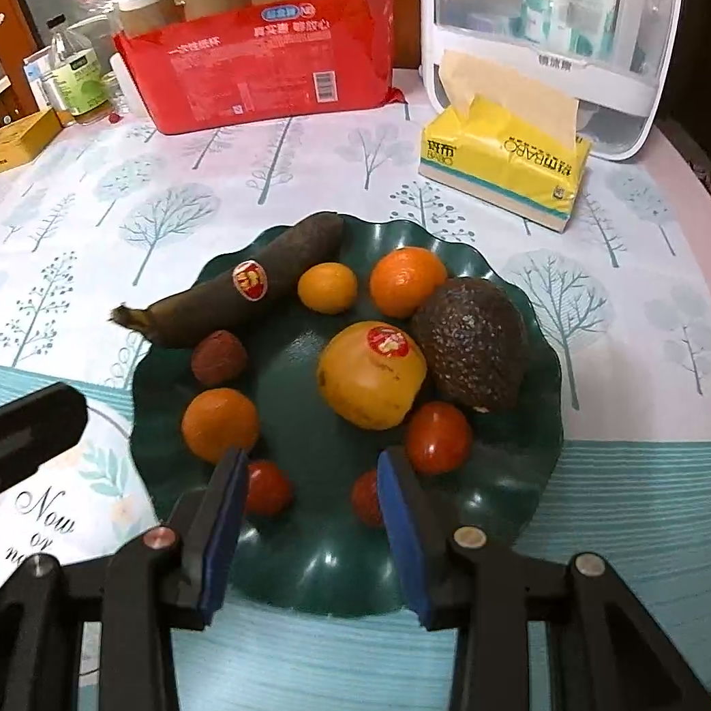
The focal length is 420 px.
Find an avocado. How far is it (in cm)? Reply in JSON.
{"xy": [471, 345], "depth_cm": 18.5}
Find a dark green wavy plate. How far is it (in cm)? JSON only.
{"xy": [536, 461], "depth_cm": 17.9}
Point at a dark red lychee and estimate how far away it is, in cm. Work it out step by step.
Location: (216, 356)
Edges: (194, 375), (242, 345)
Span in the image = √((242 − 194)² + (375 − 345)²) = 57 px
True span ≈ 3.2 cm
Distance = focal length × true span / span in the image = 420 × 3.2 / 57 = 23.6 cm
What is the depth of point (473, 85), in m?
0.273
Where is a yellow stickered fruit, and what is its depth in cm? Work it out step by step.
Location: (369, 374)
Edges: (341, 417), (400, 329)
Span in the image = √((400 − 341)² + (417 − 329)²) = 106 px
True span ≈ 4.9 cm
Distance = focal length × true span / span in the image = 420 × 4.9 / 106 = 19.4 cm
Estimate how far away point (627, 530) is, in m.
0.169
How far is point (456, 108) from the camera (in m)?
0.287
